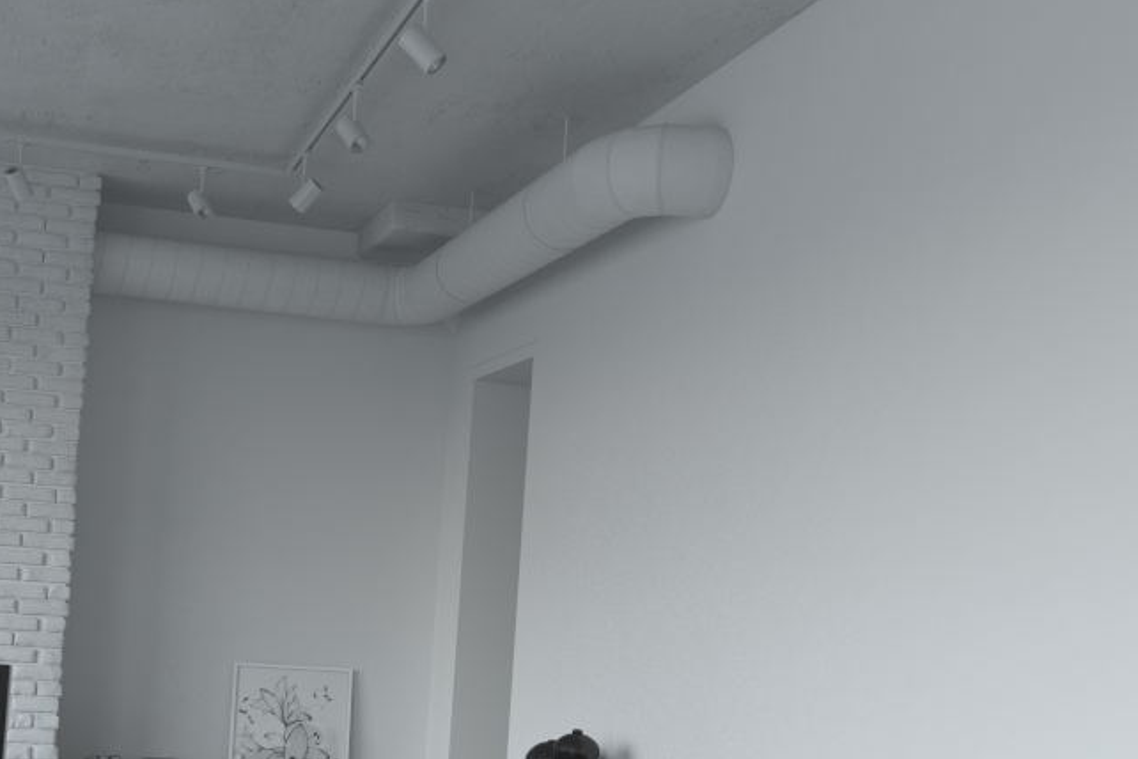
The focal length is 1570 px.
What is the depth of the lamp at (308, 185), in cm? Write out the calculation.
Opposite edges: (310, 154), (293, 209)
Real size ≈ 24.3 cm
Apparent size = √((310 - 293)² + (209 - 154)²) = 58 px
Distance = focal length · real size / apparent size = 1570 · 24.3 / 58 = 657.8 cm
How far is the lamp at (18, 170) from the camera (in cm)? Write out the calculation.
Opposite edges: (19, 143), (32, 199)
Real size ≈ 25.0 cm
Apparent size = √((32 - 19)² + (199 - 143)²) = 57 px
Distance = focal length · real size / apparent size = 1570 · 25.0 / 57 = 688.6 cm
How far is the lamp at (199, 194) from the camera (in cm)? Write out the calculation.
Opposite edges: (200, 167), (212, 218)
Real size ≈ 23.5 cm
Apparent size = √((212 - 200)² + (218 - 167)²) = 52 px
Distance = focal length · real size / apparent size = 1570 · 23.5 / 52 = 709.5 cm
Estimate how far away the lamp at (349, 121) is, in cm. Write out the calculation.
Opposite edges: (352, 87), (365, 151)
Real size ≈ 23.9 cm
Apparent size = √((365 - 352)² + (151 - 87)²) = 65 px
Distance = focal length · real size / apparent size = 1570 · 23.9 / 65 = 577.3 cm
